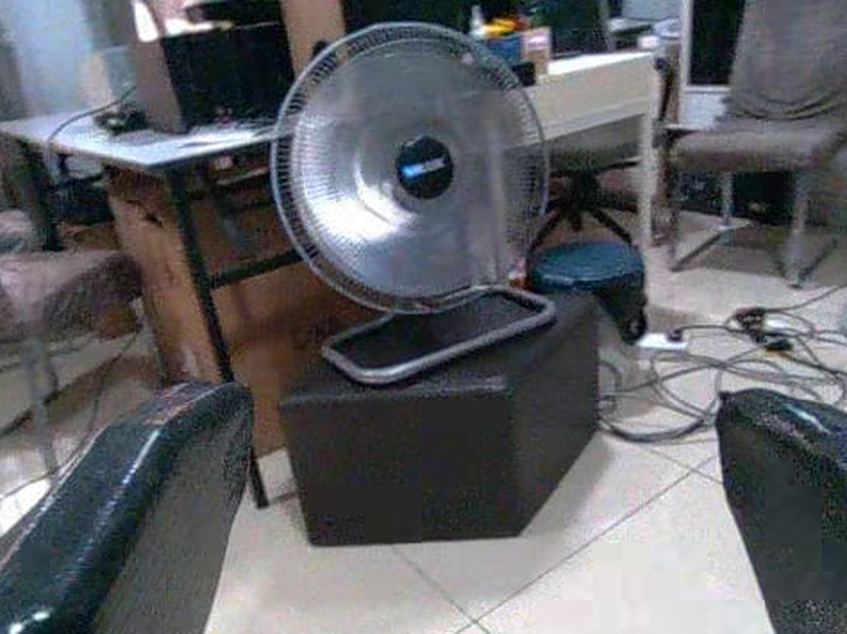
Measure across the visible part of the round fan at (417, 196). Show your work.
True span ≈ 49.4 cm
Opposite edges: (366, 30), (466, 350)
Span in pixels = sqrt((466 - 366)^2 + (350 - 30)^2) = 335 px
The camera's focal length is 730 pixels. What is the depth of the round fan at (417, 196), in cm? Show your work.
Distance from the camera = focal length * true span / span in pixels = 730 * 49.4 / 335 = 107.6 cm
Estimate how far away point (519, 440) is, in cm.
109.0
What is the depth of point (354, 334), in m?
1.21
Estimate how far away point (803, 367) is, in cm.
148.8
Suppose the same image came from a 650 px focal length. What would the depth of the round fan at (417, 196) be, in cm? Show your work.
Distance from the camera = focal length * true span / span in pixels = 650 * 49.4 / 335 = 95.9 cm
